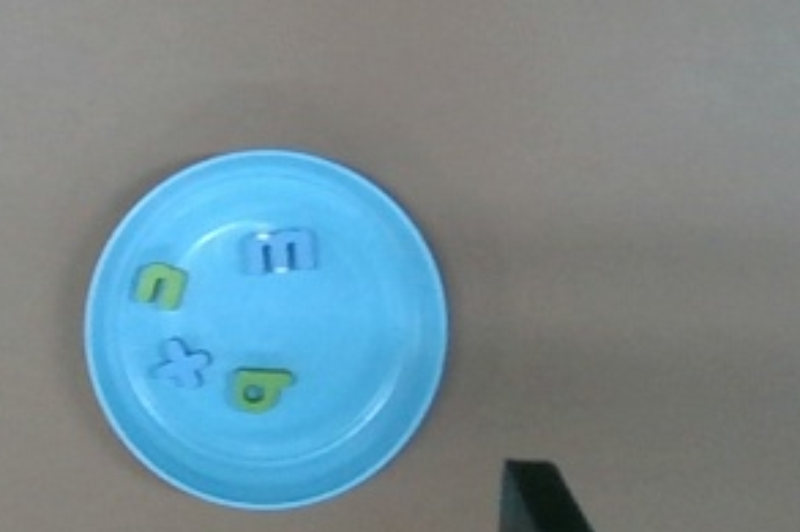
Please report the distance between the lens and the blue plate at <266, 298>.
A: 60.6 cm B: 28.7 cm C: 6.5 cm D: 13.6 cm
A
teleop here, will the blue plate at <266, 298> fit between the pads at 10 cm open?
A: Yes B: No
B
